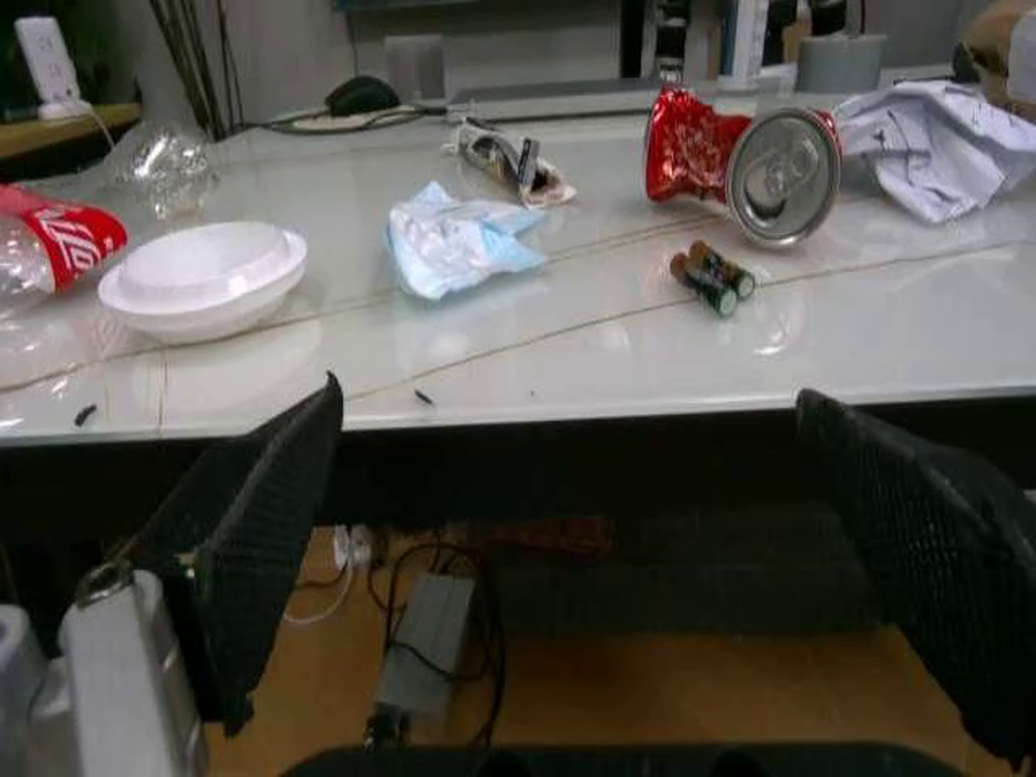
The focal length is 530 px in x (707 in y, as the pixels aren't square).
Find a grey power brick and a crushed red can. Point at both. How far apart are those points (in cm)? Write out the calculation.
Grey power brick: at (433, 627), depth ~ 104.8 cm
Crushed red can: at (771, 165), depth ~ 27.8 cm
Offset across the image ~ 54.7 cm
Depth offset = 104.8 - 27.8 = 77.0 cm
Total distance = sqrt(offset across the image**2 + depth offset**2) = sqrt(54.7**2 + 77.0**2) = 94.5 cm
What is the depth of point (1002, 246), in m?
0.27
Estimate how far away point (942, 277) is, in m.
0.25
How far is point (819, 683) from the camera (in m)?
0.98
